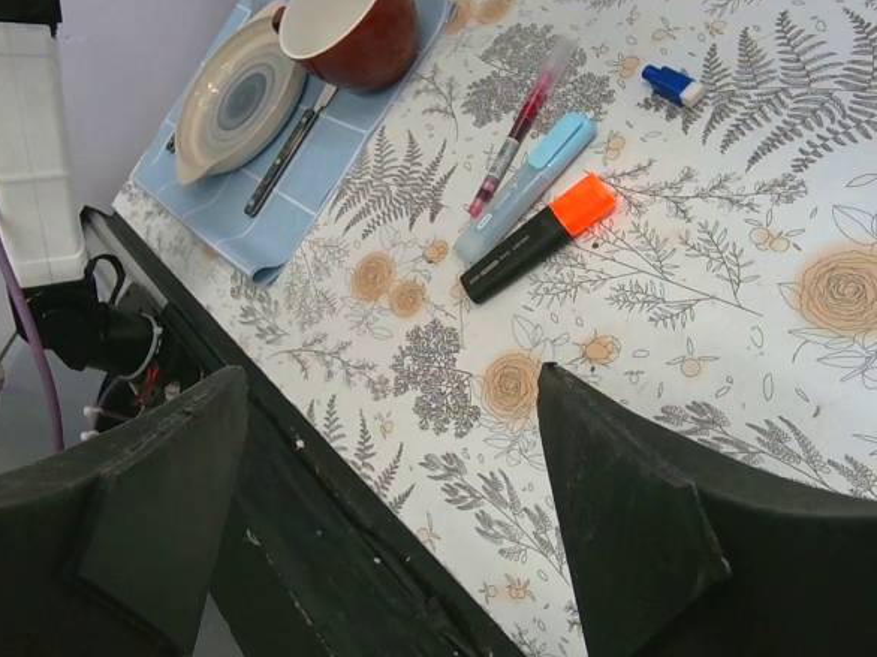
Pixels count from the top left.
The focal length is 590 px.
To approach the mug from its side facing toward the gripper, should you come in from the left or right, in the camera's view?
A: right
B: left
A
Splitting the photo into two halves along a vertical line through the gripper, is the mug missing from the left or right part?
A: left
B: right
B
